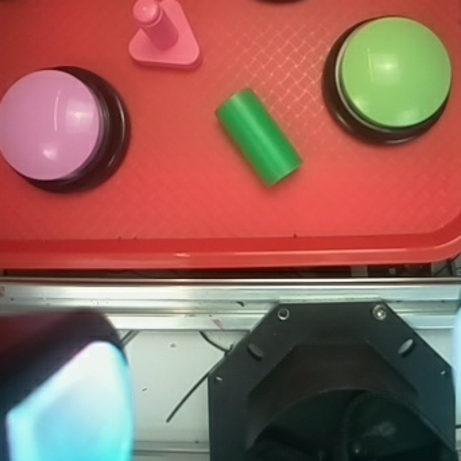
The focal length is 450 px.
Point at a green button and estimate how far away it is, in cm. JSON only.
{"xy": [395, 74], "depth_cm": 26.7}
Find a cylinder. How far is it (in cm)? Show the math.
Pixel: (258, 135)
Edge pixels: (229, 97), (287, 177)
Apparent size = √((287 - 229)² + (177 - 97)²) = 99 px
Actual size ≈ 6.1 cm
Distance from the camera = focal length · actual size / apparent size = 450 · 6.1 / 99 = 27.7 cm
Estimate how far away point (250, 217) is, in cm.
29.8
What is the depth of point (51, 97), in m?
0.26
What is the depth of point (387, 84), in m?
0.27
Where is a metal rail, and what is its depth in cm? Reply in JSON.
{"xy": [194, 297], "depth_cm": 28.5}
